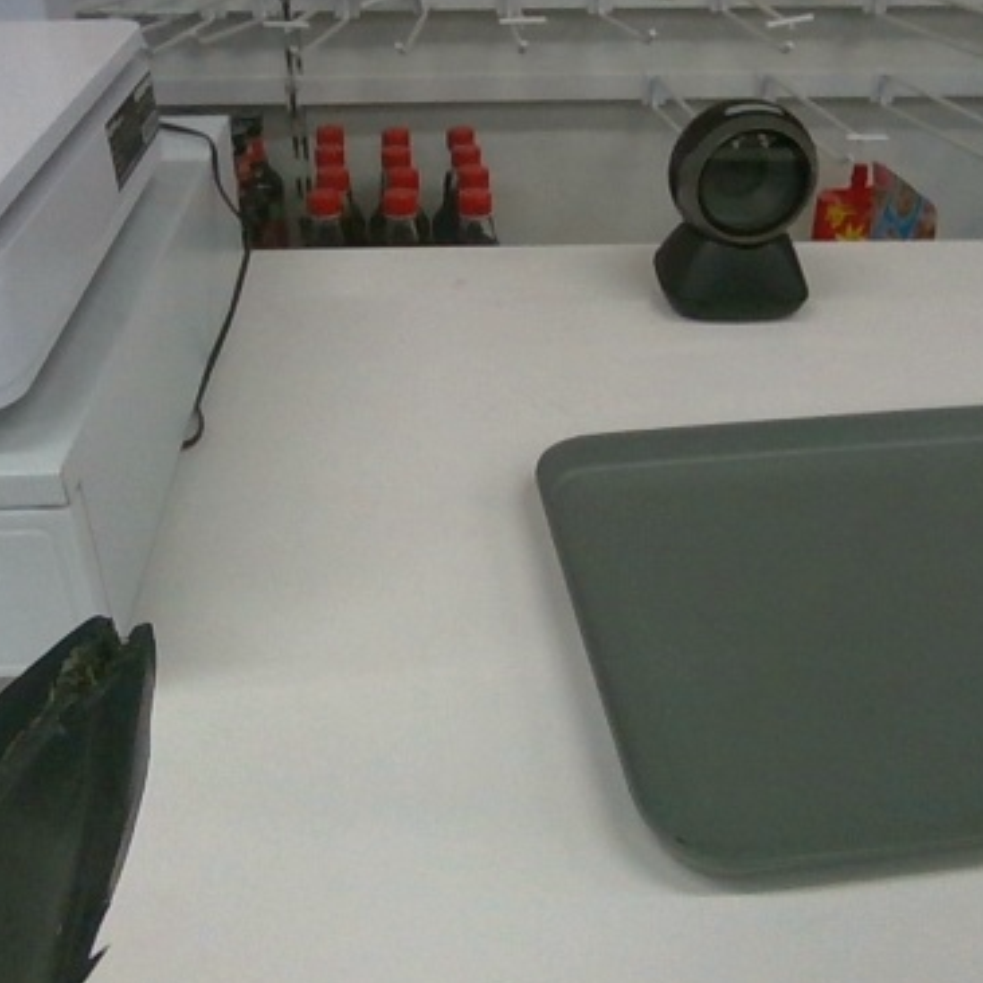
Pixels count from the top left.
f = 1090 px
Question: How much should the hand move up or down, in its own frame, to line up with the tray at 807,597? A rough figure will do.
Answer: Down: 24 centimeters

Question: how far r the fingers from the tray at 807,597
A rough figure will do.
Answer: Around 39 centimeters

